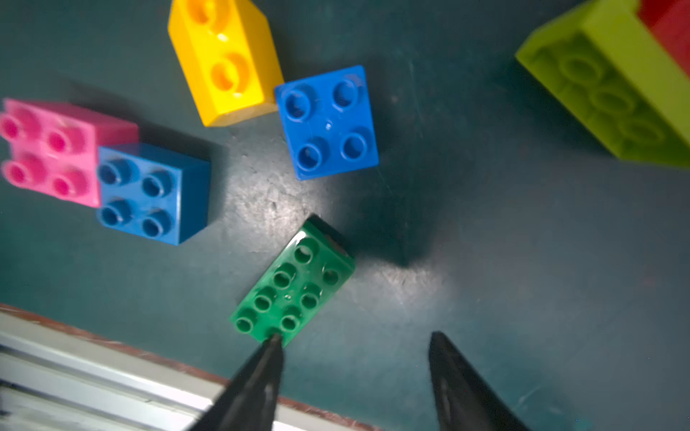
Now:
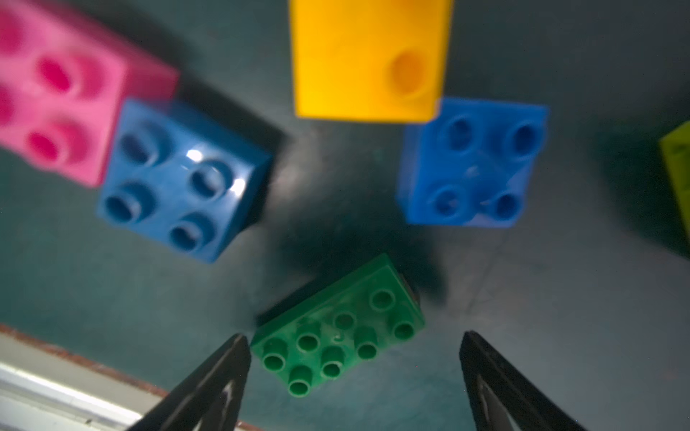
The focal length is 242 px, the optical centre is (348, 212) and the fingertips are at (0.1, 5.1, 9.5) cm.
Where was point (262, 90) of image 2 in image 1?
[191, 120]
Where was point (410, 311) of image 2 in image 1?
[331, 260]
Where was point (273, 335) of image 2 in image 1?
[242, 303]
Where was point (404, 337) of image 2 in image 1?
[333, 283]
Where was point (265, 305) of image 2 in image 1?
[243, 280]
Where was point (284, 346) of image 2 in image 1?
[252, 311]
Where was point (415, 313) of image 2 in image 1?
[338, 260]
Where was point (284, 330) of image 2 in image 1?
[247, 298]
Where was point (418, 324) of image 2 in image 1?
[346, 270]
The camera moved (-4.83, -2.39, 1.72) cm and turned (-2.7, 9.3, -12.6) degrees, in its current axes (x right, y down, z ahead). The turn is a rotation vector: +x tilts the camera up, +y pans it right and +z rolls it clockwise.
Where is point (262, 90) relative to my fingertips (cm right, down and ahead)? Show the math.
Same point in image 1: (191, 120)
Lens distortion: small
Corrected for the turn = (191, 120) rotated by (2.7, -9.3, 12.6) degrees = (154, 52)
Disparity in x = 154 - 262 = -108 px
Pixels from centre = 154 - 348 = -194 px
Depth = (focal length · move right - pixels from centre · move ahead) / disparity = (242 · (-4.83) - (-194) · 1.72) / (-108) = (-1168.86 - (-333.68)) / (-108) = -835.18 / (-108) = 7.7 cm
Right of the camera ≈ -2.7 cm
Down from the camera ≈ -3.6 cm
From the fingertips = (right, down, depth) - fingertips = (-2.7, -3.6, 7.7) - (0.1, 5.1, 9.5) = (-2.8, -8.7, -1.8) cm
Between the fingers? no
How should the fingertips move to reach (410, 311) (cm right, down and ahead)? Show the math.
Same point in image 1: (331, 260)
Lens distortion: small
Corrected for the turn = (331, 260) rotated by (2.7, -9.3, 12.6) degrees = (282, 240)
Disparity in x = 282 - 410 = -128 px
Pixels from centre = 282 - 348 = -66 px
Depth = (focal length · move right - pixels from centre · move ahead) / disparity = (242 · (-4.83) - (-66) · 1.72) / (-128) = (-1168.86 - (-113.52)) / (-128) = -1055.34 / (-128) = 8.2 cm
Right of the camera ≈ 2.1 cm
Down from the camera ≈ 3.2 cm
From the fingertips = (right, down, depth) - fingertips = (2.1, 3.2, 8.2) - (0.1, 5.1, 9.5) = (2.0, -1.9, -1.3) cm
Between the fingers? no
